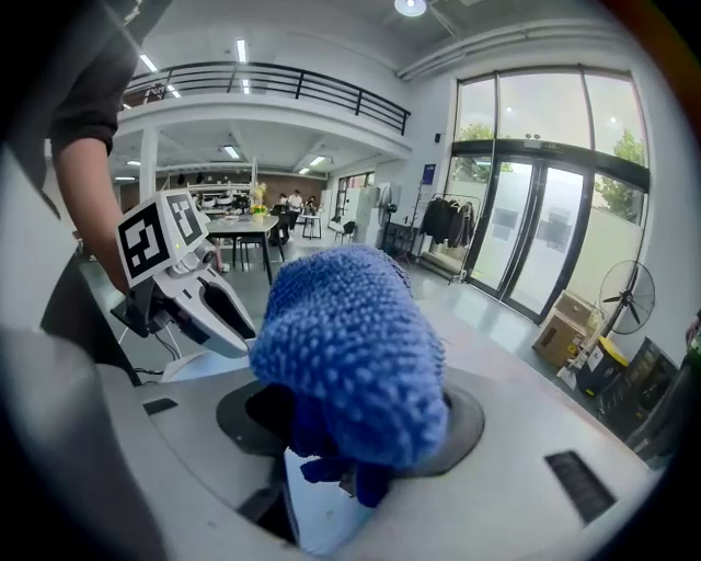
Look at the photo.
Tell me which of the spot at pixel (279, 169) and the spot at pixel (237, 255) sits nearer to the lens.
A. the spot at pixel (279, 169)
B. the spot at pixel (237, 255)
B.
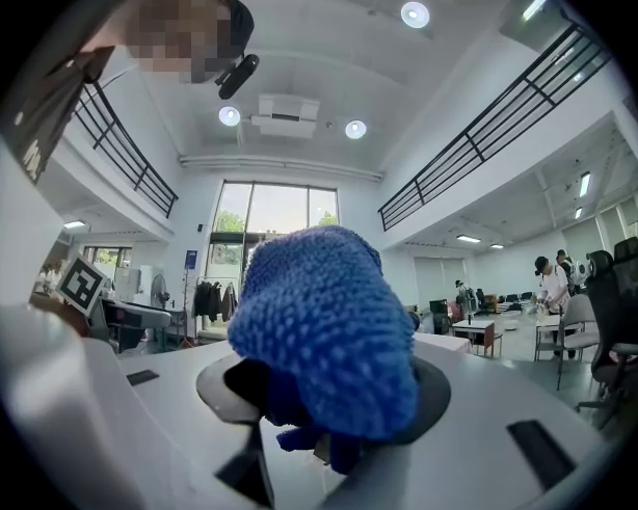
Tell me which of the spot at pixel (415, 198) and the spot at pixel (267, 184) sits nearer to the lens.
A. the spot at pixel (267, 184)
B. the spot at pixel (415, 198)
B.
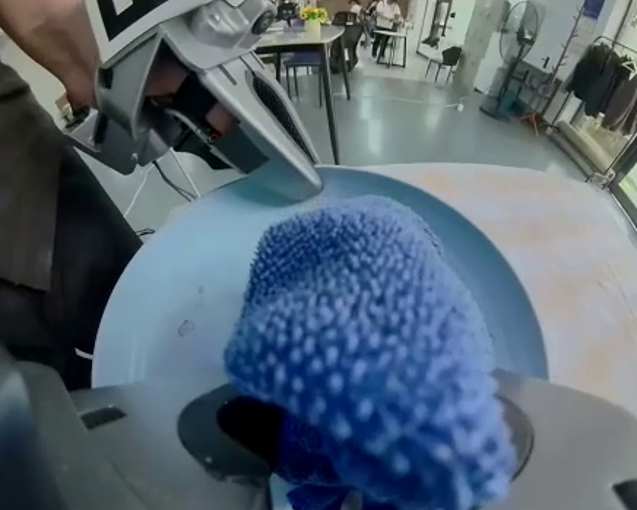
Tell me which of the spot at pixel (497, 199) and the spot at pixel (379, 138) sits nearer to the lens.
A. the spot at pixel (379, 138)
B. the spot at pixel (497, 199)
B.
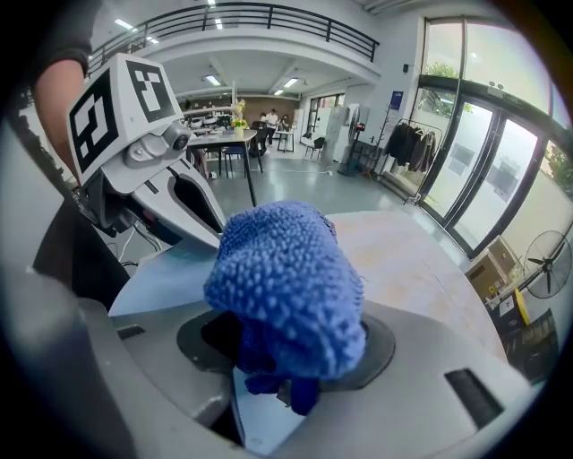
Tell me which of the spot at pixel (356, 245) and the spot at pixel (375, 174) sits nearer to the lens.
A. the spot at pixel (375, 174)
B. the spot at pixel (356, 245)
B.
